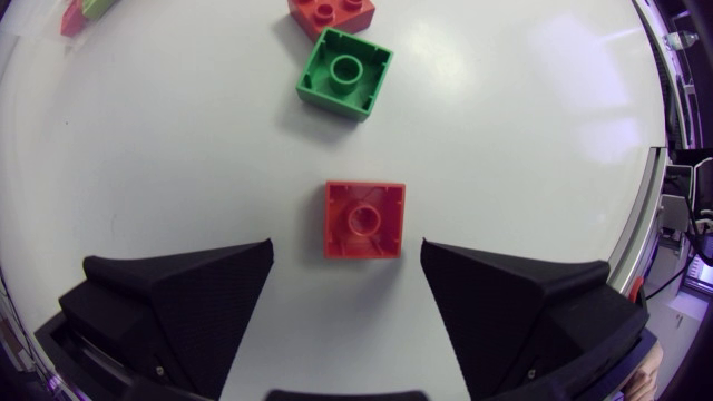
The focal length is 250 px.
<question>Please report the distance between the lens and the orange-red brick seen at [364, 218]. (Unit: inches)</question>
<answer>4.1 in</answer>
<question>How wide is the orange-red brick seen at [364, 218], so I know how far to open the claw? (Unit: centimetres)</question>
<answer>3.2 cm</answer>
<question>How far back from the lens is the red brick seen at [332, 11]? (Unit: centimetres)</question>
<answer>9.4 cm</answer>
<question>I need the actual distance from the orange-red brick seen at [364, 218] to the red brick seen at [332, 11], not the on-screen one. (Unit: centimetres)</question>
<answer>9.3 cm</answer>
